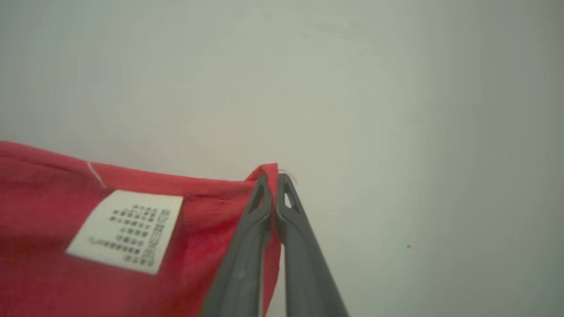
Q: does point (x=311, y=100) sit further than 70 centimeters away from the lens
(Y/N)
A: N
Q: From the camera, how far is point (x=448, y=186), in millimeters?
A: 314
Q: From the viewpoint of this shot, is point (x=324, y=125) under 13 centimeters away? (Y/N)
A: N
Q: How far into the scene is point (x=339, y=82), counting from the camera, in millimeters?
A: 310
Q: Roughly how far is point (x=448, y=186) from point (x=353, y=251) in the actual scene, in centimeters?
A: 17.2
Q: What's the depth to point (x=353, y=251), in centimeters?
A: 31.3
